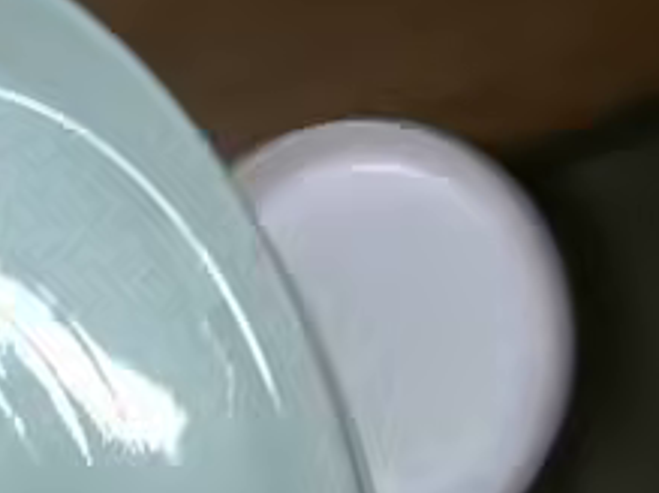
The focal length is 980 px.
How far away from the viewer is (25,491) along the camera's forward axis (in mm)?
117

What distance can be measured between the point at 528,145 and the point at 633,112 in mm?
45

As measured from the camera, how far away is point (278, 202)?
424mm

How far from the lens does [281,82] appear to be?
48.7 centimetres

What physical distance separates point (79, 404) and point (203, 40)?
0.428 meters

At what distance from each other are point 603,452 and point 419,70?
0.634 ft

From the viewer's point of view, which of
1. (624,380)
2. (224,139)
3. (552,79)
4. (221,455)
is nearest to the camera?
(221,455)

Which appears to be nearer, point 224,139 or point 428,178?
point 428,178

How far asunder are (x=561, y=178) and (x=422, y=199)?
5.7cm

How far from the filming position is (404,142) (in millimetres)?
397

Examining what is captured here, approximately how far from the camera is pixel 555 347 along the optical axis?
35.9 cm

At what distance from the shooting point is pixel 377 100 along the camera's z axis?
454 millimetres

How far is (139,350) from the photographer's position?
11.1 cm

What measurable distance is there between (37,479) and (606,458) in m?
0.273

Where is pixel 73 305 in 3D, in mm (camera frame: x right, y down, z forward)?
(-29, 7, 114)

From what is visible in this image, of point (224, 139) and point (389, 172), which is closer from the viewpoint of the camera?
point (389, 172)

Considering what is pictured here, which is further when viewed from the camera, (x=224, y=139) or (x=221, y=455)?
(x=224, y=139)

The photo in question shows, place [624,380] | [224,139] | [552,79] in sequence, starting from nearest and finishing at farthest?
1. [624,380]
2. [552,79]
3. [224,139]

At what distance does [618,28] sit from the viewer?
1.332 feet

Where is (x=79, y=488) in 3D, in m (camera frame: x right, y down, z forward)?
(-0.029, 0.028, 0.114)

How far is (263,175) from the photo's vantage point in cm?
43.0

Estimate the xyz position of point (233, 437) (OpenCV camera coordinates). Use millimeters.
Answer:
(-10, 21, 106)

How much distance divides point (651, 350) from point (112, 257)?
0.932ft
